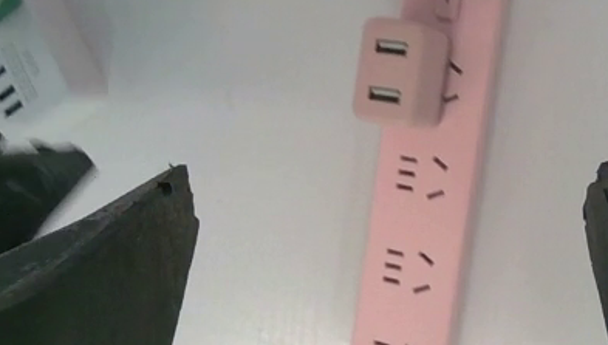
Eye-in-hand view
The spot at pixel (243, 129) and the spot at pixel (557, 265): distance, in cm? 17.0 cm
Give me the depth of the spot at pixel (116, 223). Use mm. 114 mm
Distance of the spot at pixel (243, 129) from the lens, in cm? 35.5 cm
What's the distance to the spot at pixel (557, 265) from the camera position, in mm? 297 mm
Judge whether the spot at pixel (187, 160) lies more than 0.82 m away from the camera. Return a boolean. false
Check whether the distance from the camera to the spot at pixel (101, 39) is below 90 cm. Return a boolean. true
